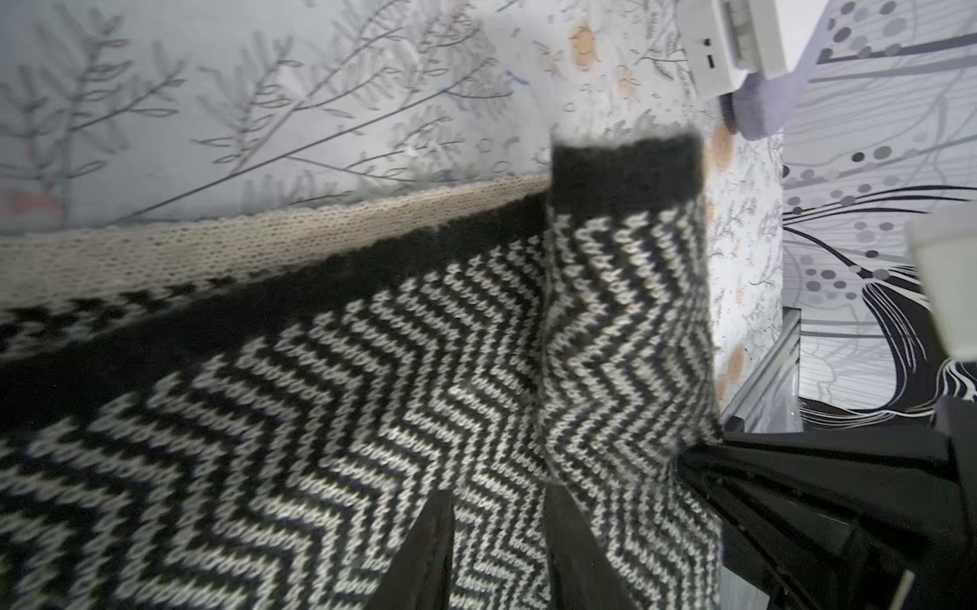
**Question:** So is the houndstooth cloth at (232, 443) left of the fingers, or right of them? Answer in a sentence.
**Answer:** To center on the houndstooth cloth at (232, 443), the arm must translate left.

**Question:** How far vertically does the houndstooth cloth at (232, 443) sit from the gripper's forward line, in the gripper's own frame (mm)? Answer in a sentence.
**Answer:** Looking through the wrist camera, the vertical separation between the gripper's forward line and the houndstooth cloth at (232, 443) is 11 mm up.

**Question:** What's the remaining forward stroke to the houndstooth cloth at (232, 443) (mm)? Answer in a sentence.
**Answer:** The forward distance from the fingertips along the tool axis to the houndstooth cloth at (232, 443) is 9 mm.

